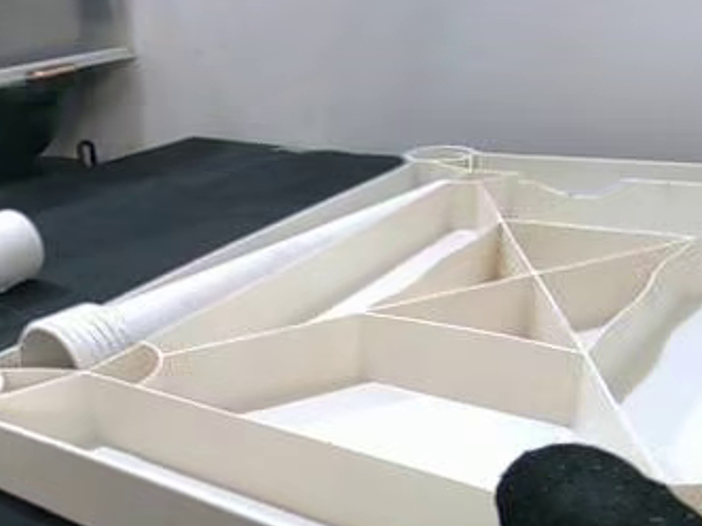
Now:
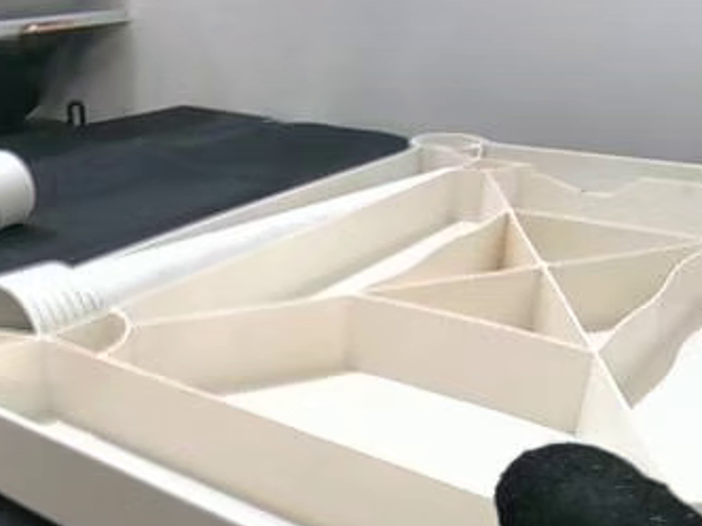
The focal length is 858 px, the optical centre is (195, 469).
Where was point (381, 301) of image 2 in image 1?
[387, 317]
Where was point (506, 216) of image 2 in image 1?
[499, 226]
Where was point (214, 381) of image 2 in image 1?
[241, 401]
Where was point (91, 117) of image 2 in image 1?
[102, 156]
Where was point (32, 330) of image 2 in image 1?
[74, 366]
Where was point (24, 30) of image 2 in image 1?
[29, 76]
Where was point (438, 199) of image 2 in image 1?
[435, 213]
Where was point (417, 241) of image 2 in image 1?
[417, 255]
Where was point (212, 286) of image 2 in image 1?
[231, 313]
